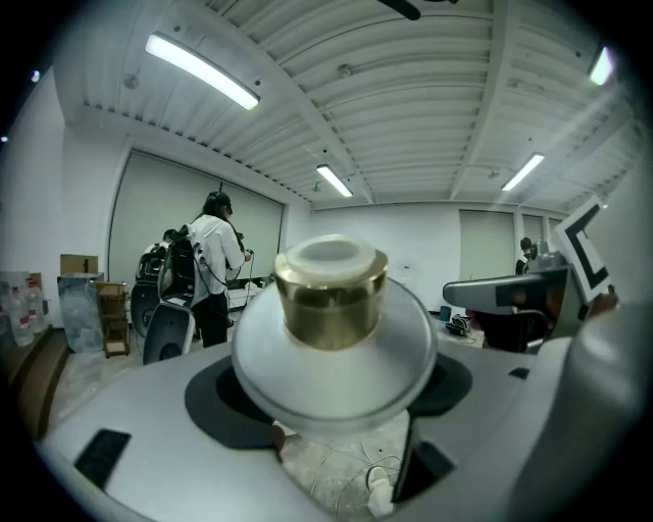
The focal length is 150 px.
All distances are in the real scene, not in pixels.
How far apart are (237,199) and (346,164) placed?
2.190 meters

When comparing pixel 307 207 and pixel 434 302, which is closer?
pixel 434 302

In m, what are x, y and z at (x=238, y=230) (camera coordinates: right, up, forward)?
(-1.811, 0.582, 2.802)

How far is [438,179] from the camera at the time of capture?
2.435 metres

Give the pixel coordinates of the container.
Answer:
(333,331)

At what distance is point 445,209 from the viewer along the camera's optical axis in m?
2.939

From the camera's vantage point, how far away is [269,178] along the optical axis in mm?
3018

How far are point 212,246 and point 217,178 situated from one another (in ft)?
7.902

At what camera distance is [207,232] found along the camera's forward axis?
0.767m

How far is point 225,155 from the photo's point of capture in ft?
6.763

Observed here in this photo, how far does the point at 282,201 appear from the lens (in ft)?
11.693

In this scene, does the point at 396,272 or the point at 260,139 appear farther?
the point at 396,272

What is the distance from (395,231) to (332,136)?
2563mm

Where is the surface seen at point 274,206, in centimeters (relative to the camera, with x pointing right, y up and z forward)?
(-133.2, 133.3, 359.9)

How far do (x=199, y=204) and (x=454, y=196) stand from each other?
4777mm

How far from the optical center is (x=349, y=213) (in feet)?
13.269

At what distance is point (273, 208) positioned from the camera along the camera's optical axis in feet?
11.714
